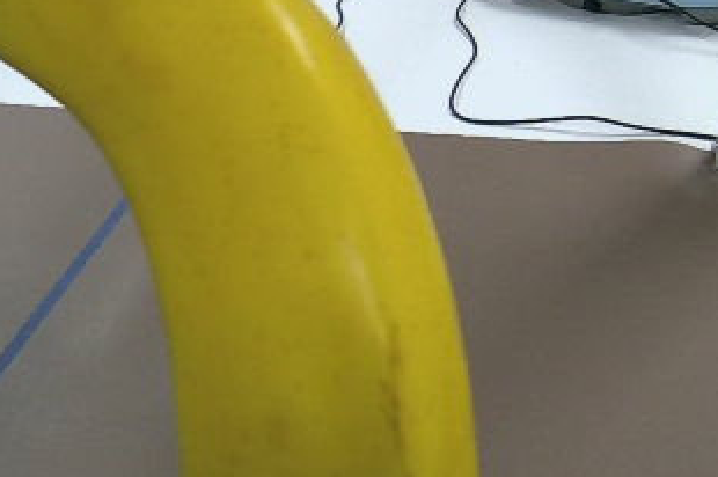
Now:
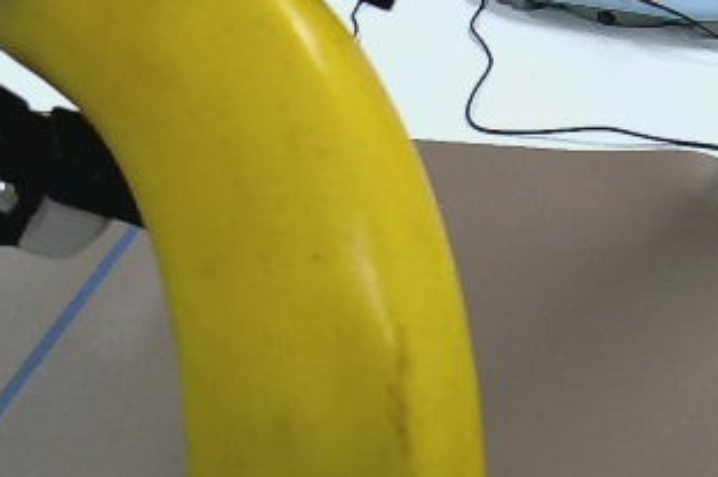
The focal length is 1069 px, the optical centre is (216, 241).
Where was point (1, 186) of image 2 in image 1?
moved
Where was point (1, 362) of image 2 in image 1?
out of view
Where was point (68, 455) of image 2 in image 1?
[37, 454]
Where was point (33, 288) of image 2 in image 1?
[6, 284]
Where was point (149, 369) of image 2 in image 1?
[120, 366]
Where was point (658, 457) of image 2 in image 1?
[630, 453]
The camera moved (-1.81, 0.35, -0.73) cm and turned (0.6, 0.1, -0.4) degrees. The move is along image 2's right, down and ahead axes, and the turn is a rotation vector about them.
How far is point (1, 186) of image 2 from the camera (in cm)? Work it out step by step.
Same point in image 1: it moved, so can't triangulate
Depth by eye ≈ 16.7 cm
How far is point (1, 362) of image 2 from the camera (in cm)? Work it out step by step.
Same point in image 1: out of view, so can't triangulate
Depth by eye ≈ 64.7 cm
